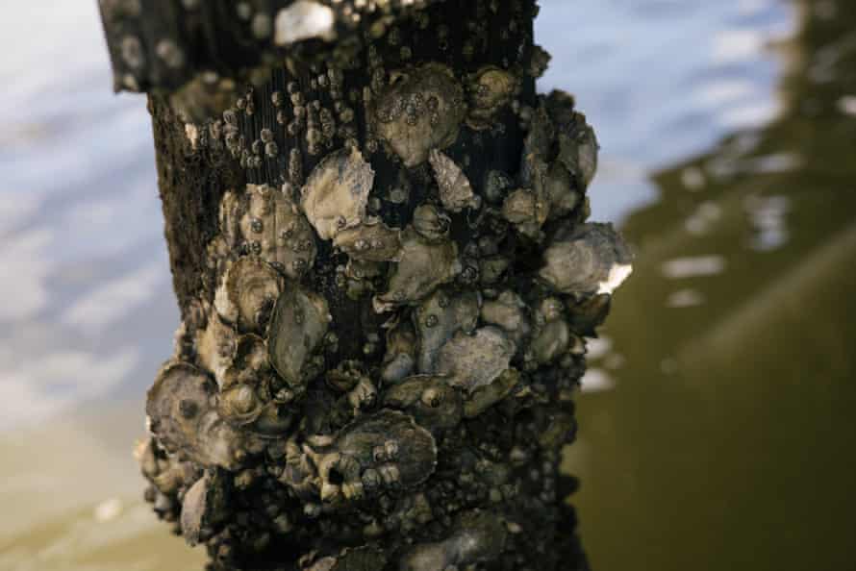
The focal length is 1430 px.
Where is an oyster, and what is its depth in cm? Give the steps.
Location: (191, 417)
Opposite edges: (159, 372), (231, 469)
Span in pixels = √((231 − 159)² + (469 − 372)²) = 121 px
True span ≈ 7.3 cm
Distance = focal length × true span ÷ span in pixels = 1430 × 7.3 ÷ 121 = 86.3 cm
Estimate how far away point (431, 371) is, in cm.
84.5
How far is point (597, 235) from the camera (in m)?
0.873
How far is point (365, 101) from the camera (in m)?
0.797
